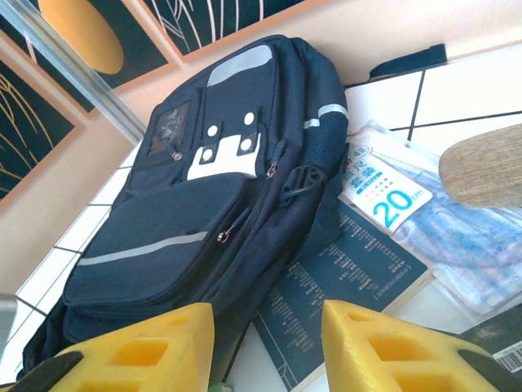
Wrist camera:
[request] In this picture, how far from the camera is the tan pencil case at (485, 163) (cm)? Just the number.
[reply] 21.6
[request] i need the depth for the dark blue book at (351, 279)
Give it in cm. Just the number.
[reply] 24.1
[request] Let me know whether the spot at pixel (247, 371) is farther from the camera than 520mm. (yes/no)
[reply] No
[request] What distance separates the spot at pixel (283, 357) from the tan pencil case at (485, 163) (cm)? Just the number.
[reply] 19.4
